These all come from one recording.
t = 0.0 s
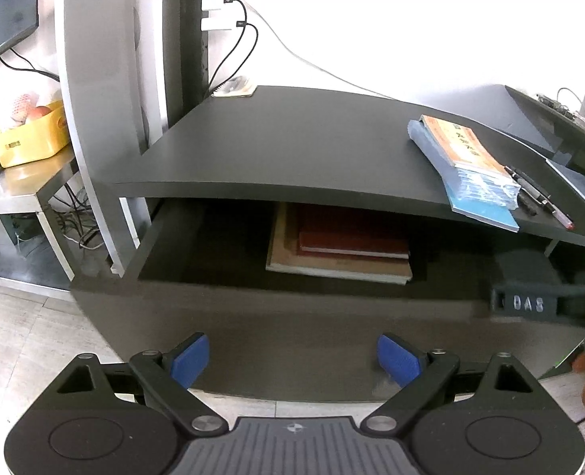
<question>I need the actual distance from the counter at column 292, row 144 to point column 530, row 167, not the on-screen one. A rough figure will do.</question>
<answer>As the crow flies, the counter at column 292, row 144 to point column 530, row 167 is 19 in.</answer>
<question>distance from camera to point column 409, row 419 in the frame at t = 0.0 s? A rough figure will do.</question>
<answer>The distance from the camera to point column 409, row 419 in the frame at t = 0.0 s comes out to 2 in.</answer>
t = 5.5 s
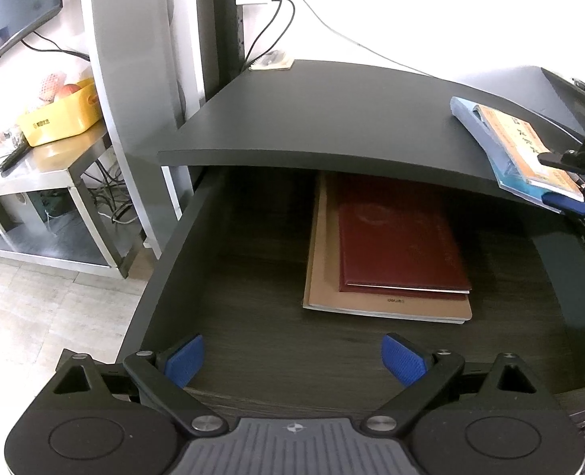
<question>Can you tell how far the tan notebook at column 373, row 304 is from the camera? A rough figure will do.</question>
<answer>The distance from the camera to the tan notebook at column 373, row 304 comes out to 12 in.</answer>
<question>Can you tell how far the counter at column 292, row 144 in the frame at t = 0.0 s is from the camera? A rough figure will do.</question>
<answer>Relative to the camera, the counter at column 292, row 144 in the frame at t = 0.0 s sits at a depth of 14 in.</answer>
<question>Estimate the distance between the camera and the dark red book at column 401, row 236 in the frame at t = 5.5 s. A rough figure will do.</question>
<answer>The dark red book at column 401, row 236 in the frame at t = 5.5 s sits 14 in from the camera.</answer>
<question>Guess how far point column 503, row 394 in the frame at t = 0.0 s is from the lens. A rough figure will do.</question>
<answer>From the lens, point column 503, row 394 in the frame at t = 0.0 s is about 2 in away.</answer>
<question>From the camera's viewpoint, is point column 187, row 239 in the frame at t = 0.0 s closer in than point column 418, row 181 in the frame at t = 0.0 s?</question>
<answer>no</answer>
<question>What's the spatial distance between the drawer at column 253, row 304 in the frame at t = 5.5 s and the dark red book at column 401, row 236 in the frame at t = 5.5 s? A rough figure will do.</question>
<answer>Between the drawer at column 253, row 304 in the frame at t = 5.5 s and the dark red book at column 401, row 236 in the frame at t = 5.5 s, the distance is 8 in.</answer>
